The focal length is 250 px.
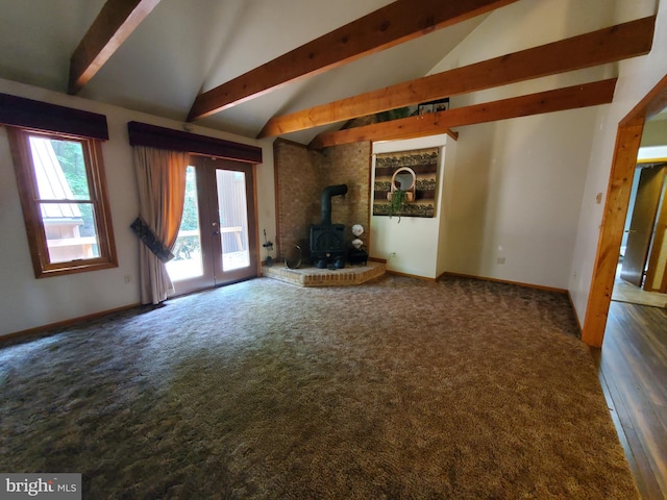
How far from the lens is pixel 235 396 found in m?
1.78

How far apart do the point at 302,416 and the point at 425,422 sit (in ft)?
2.52

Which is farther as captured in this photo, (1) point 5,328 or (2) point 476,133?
(2) point 476,133

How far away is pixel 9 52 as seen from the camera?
2.18 meters

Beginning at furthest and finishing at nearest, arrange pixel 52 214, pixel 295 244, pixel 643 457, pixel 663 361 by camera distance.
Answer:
pixel 295 244, pixel 52 214, pixel 663 361, pixel 643 457

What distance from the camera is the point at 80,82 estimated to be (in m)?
2.42

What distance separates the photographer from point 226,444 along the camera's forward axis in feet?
4.70

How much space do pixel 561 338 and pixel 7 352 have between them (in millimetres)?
5256

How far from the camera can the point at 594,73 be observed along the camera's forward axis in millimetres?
3322

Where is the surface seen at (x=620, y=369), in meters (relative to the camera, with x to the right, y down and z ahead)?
(2.37, 0.99, 2.10)

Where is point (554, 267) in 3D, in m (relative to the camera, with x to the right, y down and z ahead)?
(3.45, 0.27, 3.96)

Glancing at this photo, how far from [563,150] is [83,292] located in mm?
6573

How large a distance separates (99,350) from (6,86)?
2544mm

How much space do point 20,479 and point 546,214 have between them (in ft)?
18.9

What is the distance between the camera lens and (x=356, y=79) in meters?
3.93

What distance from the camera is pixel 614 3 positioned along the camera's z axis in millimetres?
2932

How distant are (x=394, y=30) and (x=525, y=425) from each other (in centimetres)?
277

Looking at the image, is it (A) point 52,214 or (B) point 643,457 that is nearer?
(B) point 643,457

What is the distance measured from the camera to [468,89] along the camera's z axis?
8.83ft

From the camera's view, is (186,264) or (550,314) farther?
(186,264)

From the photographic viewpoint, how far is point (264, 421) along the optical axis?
62.3 inches

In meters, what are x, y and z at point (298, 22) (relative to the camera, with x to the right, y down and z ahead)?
(-0.36, -2.34, 2.62)

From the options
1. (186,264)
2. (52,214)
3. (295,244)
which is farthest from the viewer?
(295,244)
